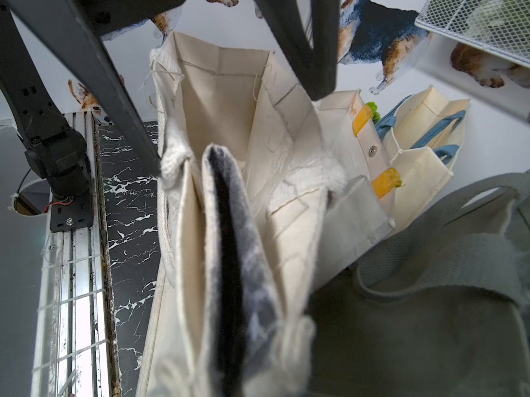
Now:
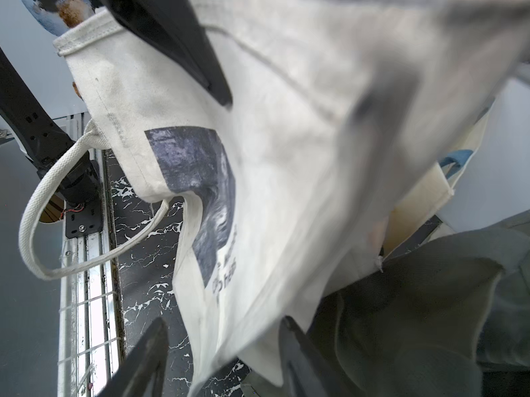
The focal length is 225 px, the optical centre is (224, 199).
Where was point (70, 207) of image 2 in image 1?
[56, 199]
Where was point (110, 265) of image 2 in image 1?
[100, 261]
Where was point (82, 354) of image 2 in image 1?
[63, 359]
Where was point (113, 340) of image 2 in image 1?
[101, 342]
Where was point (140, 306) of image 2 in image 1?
[134, 305]
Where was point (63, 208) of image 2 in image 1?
[47, 202]
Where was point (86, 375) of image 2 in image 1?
[67, 384]
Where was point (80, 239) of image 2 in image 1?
[66, 234]
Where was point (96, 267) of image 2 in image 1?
[84, 264]
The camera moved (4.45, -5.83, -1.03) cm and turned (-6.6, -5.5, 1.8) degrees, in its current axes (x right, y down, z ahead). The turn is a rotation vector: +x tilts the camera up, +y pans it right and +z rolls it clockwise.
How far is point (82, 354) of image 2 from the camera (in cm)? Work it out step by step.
Same point in image 1: (63, 359)
Lens distortion: small, but non-square pixels can throw off triangulation
Depth ≈ 36.1 cm
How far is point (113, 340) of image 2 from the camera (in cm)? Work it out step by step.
Same point in image 1: (101, 342)
Lens distortion: small, but non-square pixels can throw off triangulation
Depth ≈ 37.2 cm
